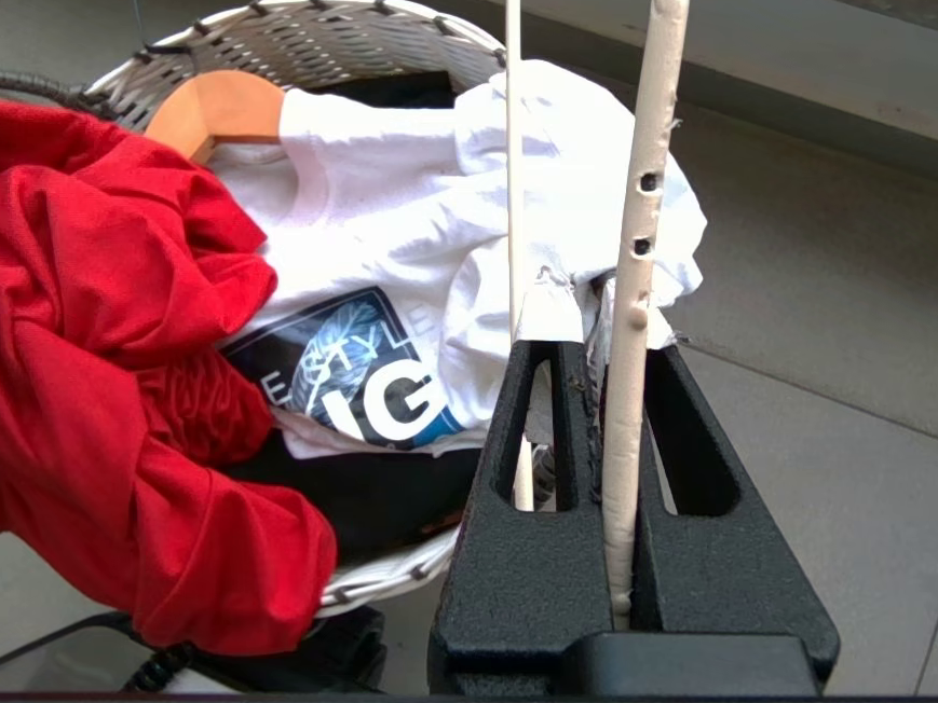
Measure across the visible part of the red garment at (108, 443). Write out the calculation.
True size ≈ 27.2 cm
Opposite edges: (23, 104), (159, 645)
Apparent size = √((159 - 23)² + (645 - 104)²) = 558 px
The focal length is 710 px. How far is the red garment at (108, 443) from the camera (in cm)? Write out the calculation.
Depth = focal length × true size / apparent size = 710 × 27.2 / 558 = 34.6 cm
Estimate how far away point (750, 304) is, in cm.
68.2
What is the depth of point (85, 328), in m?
0.32
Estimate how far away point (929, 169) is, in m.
0.66
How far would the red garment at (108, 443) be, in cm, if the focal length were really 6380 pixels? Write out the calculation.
Depth = focal length × true size / apparent size = 6380 × 27.2 / 558 = 311.0 cm
